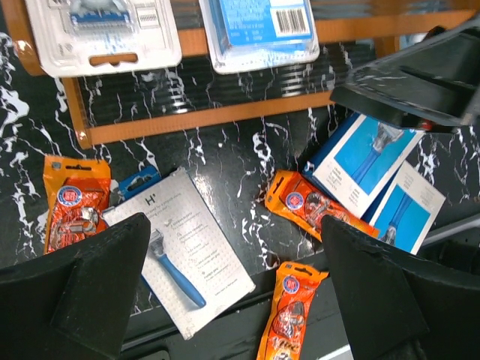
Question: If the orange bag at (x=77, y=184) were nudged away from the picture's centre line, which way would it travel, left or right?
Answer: left

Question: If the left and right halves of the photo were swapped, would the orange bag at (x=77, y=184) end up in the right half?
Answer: yes

